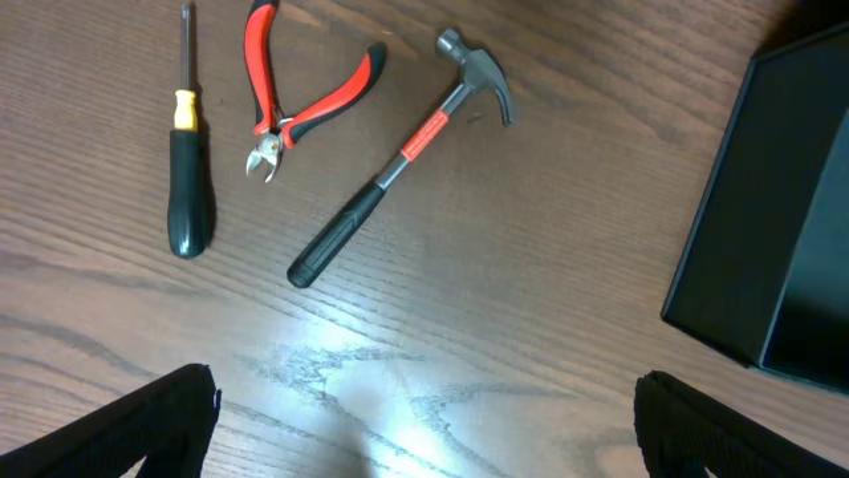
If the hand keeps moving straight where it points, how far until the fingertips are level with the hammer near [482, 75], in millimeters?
205 millimeters

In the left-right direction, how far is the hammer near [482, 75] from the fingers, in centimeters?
right 3 centimeters

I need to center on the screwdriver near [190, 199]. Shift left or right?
left

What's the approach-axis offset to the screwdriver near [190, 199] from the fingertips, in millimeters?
167 millimeters

